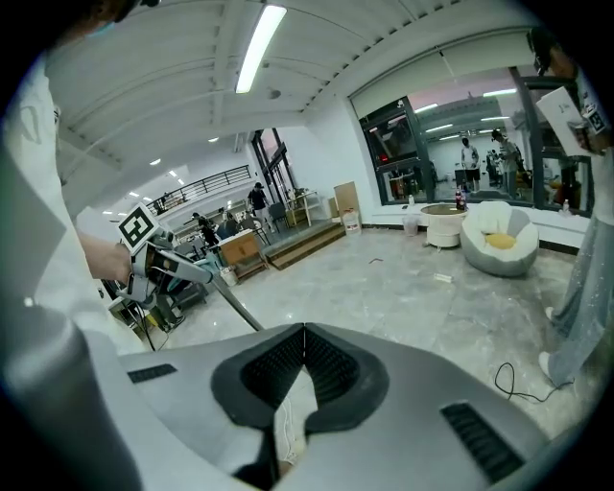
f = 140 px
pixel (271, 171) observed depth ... 5.53 m
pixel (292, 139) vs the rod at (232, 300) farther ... Pixel (292, 139)
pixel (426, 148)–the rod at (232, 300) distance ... 2.81 m
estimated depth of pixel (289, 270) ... 2.22 m
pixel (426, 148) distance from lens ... 1.50 m
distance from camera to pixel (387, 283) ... 1.27 m
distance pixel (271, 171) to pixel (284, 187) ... 1.08 m
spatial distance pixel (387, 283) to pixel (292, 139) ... 4.10 m
